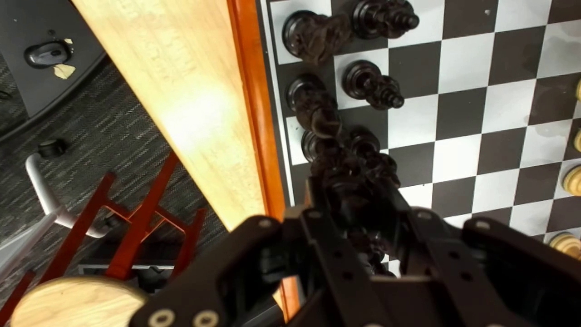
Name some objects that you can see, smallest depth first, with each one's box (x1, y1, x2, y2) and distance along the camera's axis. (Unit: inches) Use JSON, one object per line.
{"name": "black chess piece", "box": [282, 11, 351, 65], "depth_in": 6.6}
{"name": "black chess piece", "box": [286, 74, 342, 139], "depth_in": 7.2}
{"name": "black chess piece", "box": [352, 0, 419, 39], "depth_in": 8.0}
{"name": "black chess piece", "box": [342, 60, 404, 110], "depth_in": 9.2}
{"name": "black chess piece", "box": [350, 126, 401, 188], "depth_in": 10.1}
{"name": "chessboard", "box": [257, 0, 581, 242], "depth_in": 10.8}
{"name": "wooden stool", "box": [11, 276, 148, 327], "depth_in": 28.0}
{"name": "black desk", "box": [0, 0, 106, 118], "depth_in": 36.8}
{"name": "black computer mouse", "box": [24, 41, 71, 69], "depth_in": 37.5}
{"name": "white metal chair base", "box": [0, 153, 110, 282], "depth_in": 37.7}

